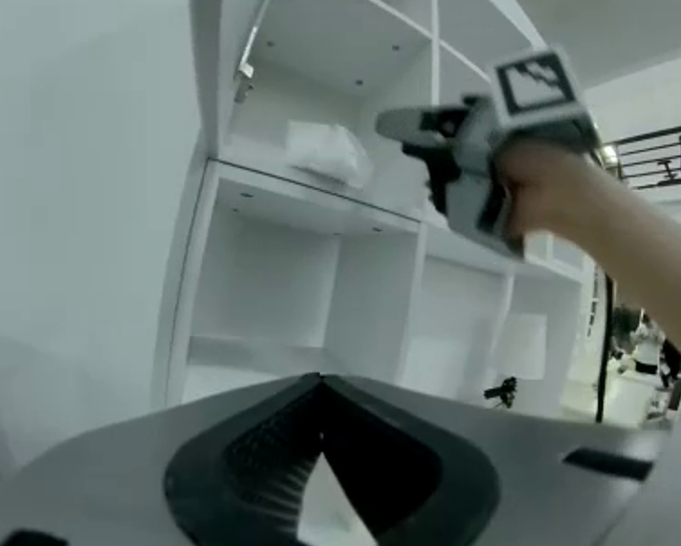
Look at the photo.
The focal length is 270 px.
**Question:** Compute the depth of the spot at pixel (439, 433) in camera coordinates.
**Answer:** 66 mm

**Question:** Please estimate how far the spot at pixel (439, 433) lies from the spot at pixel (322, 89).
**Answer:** 619 mm

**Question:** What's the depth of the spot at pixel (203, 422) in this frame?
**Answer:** 67 mm

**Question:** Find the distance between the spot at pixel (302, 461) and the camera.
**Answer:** 98 mm

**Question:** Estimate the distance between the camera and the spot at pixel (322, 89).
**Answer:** 503 mm

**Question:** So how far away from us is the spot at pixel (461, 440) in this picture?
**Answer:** 62 mm

